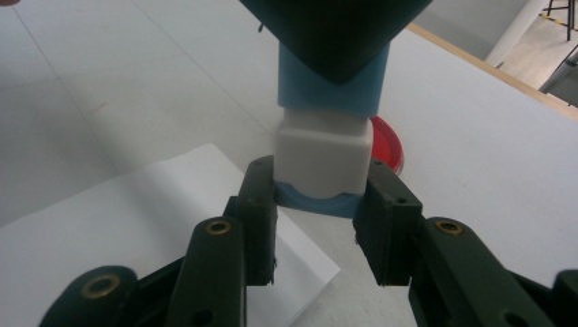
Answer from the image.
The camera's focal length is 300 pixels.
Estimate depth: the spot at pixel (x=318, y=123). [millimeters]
approx. 74 mm

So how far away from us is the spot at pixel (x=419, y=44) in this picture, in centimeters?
approx. 36.0 cm

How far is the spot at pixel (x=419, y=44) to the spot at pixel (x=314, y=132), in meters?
approx. 0.352 m

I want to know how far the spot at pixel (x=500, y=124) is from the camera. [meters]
approx. 0.270 m

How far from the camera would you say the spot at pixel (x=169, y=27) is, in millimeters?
approx. 269 mm

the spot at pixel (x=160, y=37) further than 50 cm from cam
nope

